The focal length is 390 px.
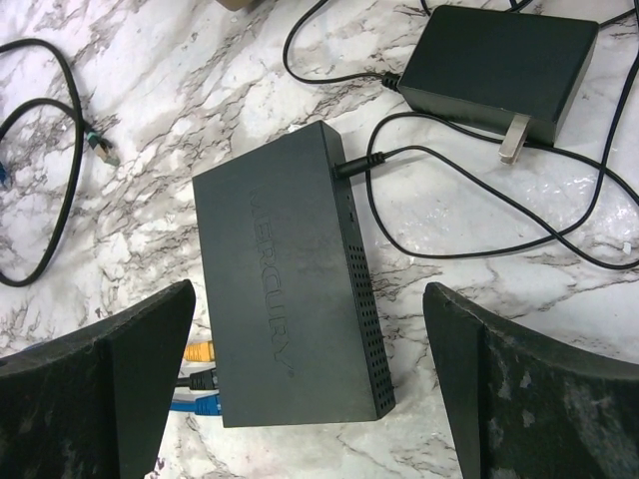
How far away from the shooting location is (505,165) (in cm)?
19.1

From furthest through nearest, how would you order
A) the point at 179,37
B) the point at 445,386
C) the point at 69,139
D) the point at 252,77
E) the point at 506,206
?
the point at 69,139
the point at 179,37
the point at 252,77
the point at 506,206
the point at 445,386

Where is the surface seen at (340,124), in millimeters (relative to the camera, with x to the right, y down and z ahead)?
(11, -72, 238)

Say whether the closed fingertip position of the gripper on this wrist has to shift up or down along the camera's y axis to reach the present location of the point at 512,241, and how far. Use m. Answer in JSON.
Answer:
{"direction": "up", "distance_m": 0.020}

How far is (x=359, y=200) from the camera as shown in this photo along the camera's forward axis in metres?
0.23

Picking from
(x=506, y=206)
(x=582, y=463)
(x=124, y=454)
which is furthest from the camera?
(x=506, y=206)

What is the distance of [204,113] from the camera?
0.29 m

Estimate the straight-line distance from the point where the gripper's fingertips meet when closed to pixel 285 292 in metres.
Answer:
0.07

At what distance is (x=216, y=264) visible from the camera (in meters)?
0.24

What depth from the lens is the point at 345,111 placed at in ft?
0.78

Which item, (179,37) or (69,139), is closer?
(179,37)

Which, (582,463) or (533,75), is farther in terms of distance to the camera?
(533,75)

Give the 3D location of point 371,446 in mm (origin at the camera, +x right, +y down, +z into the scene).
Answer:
(27, 111, 211)

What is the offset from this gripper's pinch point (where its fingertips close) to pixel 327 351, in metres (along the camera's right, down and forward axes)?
(0.009, 0.037, 0.051)

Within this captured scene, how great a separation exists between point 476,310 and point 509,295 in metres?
0.09

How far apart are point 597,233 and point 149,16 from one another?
376mm

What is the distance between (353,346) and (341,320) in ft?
0.05

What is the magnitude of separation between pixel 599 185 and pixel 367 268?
0.12 meters

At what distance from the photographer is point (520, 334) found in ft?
0.30

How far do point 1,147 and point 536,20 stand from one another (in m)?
0.55

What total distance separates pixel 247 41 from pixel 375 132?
5.17 inches

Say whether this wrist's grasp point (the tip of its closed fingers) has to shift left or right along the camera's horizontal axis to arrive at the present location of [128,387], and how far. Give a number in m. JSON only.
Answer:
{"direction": "left", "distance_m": 0.044}

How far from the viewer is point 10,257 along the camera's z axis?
0.42 meters

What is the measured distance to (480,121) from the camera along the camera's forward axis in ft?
0.61

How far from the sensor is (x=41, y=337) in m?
0.38

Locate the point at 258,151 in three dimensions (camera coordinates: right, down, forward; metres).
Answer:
(-0.039, -0.055, 0.235)

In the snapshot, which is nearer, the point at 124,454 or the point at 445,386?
the point at 124,454
